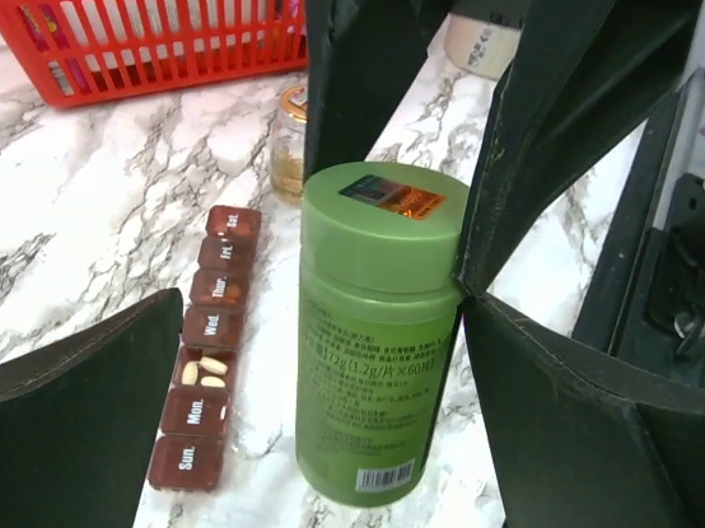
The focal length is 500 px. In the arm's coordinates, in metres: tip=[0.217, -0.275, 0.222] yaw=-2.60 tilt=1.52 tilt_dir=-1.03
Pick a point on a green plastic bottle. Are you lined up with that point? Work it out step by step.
Green plastic bottle: at (378, 337)
Going straight down, the gripper lands at: (321, 304)
Gap right in the picture ~ 0.014 m
Gap up in the picture ~ -0.016 m
Picture right, in the arm's axes = (cos(yaw), sin(yaw)) = (cos(-2.60), sin(-2.60)) = (-0.857, -0.516)
Picture up, in the arm's axes = (-sin(yaw), cos(yaw)) = (0.516, -0.857)
Move = gap right * picture right + gap up * picture up = 0.014 * (-0.857, -0.516) + (-0.016) * (0.516, -0.857) = (-0.020, 0.006) m
Target = tip + move = (0.217, -0.275) + (-0.020, 0.006) = (0.197, -0.269) m
Distance to move = sqrt((-0.020)**2 + 0.006**2) = 0.021 m
Lined up (within 0.02 m)? 0.021 >= 0.02, so no
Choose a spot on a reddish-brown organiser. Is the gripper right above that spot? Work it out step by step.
Reddish-brown organiser: at (213, 350)
Going straight down, the gripper lands at: (321, 304)
Gap right in the picture ~ -0.059 m
Gap up in the picture ~ 0.065 m (measured parallel to the ground, though from here the point appears below the landing spot)
Picture right, in the arm's axes = (cos(yaw), sin(yaw)) = (cos(-2.60), sin(-2.60)) = (-0.857, -0.516)
Picture up, in the arm's axes = (-sin(yaw), cos(yaw)) = (0.516, -0.857)
Move = gap right * picture right + gap up * picture up = -0.059 * (-0.857, -0.516) + 0.065 * (0.516, -0.857) = (0.084, -0.025) m
Target = tip + move = (0.217, -0.275) + (0.084, -0.025) = (0.301, -0.300) m
Distance to move = sqrt(0.084**2 + (-0.025)**2) = 0.088 m
Lined up (within 0.02 m)? 0.088 >= 0.02, so no
